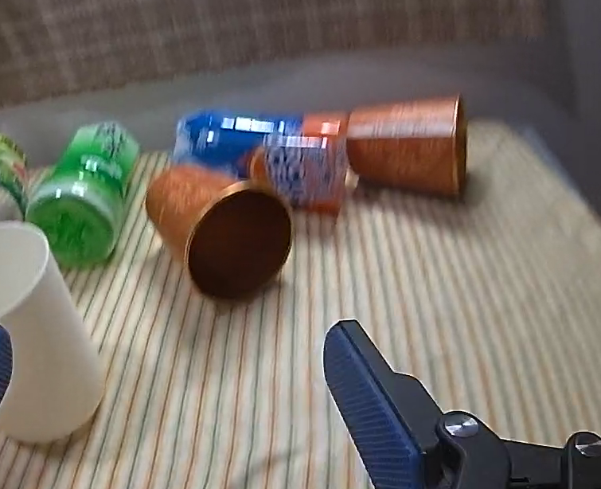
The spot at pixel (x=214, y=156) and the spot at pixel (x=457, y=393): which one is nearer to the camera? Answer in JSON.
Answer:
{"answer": "spot at pixel (x=457, y=393)"}
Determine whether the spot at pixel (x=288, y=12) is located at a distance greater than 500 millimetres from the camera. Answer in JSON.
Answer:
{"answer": false}
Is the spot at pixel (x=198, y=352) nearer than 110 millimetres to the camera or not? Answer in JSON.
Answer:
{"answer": false}
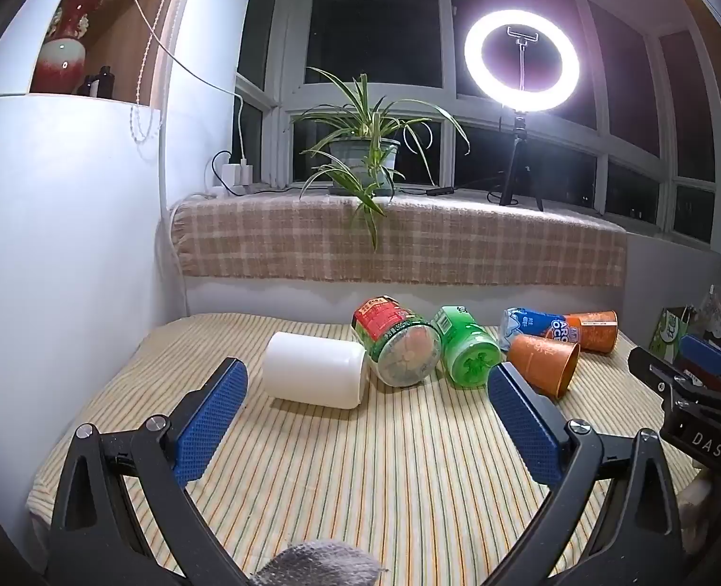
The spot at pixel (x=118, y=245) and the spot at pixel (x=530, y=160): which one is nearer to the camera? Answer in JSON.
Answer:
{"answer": "spot at pixel (x=118, y=245)"}
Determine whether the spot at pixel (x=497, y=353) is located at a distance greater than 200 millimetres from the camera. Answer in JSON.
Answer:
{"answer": true}
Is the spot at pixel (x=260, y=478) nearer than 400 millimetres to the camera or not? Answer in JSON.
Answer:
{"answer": true}
